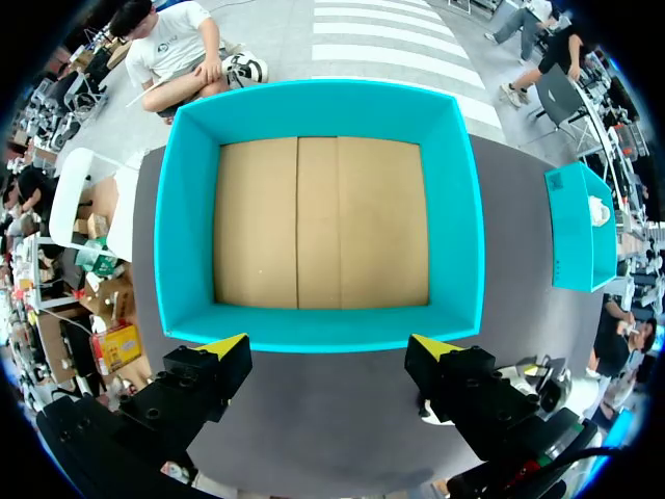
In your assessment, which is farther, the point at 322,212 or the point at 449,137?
the point at 322,212

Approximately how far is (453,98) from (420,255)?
9.72 inches

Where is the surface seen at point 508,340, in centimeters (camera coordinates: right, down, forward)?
(39.8, 19.2, 34.3)

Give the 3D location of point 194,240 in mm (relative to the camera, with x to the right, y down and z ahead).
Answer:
(-199, -21, 279)

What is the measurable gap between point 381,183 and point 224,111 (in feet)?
0.866

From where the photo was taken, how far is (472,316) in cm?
20.8

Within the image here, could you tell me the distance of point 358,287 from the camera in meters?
0.335

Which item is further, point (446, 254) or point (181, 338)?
point (446, 254)

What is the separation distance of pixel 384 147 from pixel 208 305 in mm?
391

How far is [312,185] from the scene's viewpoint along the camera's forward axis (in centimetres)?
33.3

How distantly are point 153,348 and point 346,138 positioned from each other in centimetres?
58.1

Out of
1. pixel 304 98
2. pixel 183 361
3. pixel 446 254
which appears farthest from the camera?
pixel 446 254

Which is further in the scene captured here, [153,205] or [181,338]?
[153,205]

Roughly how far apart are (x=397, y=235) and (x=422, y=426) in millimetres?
420

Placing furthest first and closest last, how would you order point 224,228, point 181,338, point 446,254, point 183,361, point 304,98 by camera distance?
point 224,228, point 446,254, point 304,98, point 181,338, point 183,361

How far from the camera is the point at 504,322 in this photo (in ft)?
1.124

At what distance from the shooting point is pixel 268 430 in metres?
0.339

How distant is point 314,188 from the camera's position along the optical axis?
333 millimetres

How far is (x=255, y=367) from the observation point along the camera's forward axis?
33.7 cm

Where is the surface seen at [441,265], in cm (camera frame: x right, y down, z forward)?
(16.4, 1.6, 29.7)

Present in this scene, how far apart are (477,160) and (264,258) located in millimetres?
444

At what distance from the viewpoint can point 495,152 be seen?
1.120 ft

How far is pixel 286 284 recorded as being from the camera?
33.3 cm
